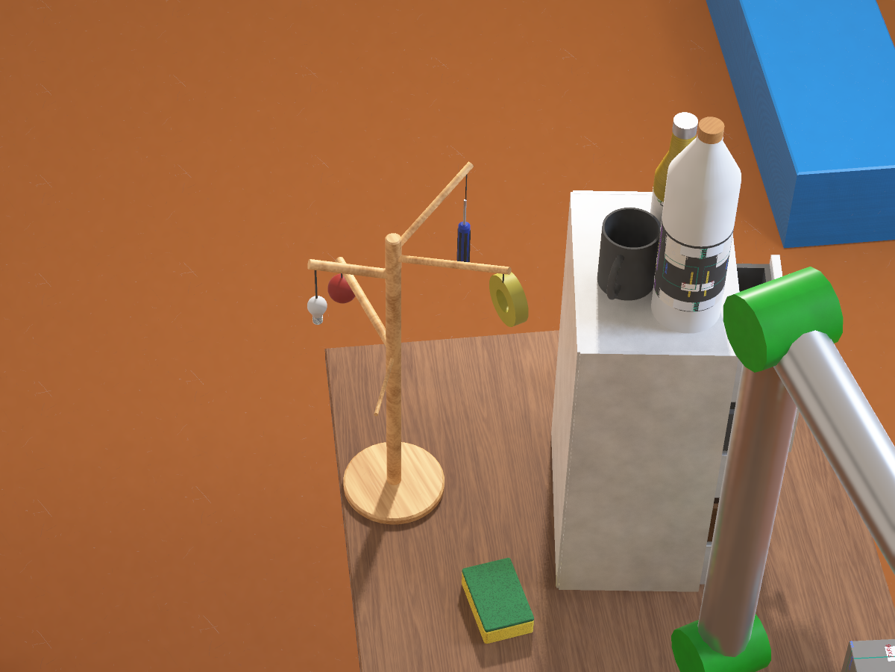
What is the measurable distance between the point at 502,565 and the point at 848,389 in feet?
2.883

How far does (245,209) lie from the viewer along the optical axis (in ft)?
15.401

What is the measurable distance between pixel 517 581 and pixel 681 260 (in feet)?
2.025

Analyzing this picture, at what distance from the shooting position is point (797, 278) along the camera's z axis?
2347mm

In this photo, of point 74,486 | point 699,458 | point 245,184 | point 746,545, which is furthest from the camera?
point 245,184

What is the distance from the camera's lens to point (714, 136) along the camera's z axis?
100.24 inches

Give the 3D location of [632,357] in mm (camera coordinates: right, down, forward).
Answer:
(231, 26, 2732)

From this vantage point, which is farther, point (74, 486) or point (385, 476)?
point (74, 486)

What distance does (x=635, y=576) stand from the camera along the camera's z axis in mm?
3071

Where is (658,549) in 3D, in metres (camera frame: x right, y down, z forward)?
(0.291, 0.294, 3.024)

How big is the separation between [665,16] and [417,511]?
7.515 feet

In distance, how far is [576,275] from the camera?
2818 millimetres

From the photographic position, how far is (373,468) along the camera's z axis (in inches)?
126.78

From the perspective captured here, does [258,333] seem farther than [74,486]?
Yes

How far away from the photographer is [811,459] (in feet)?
10.706

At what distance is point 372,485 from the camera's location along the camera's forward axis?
3.199m

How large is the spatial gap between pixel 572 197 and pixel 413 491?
0.540m
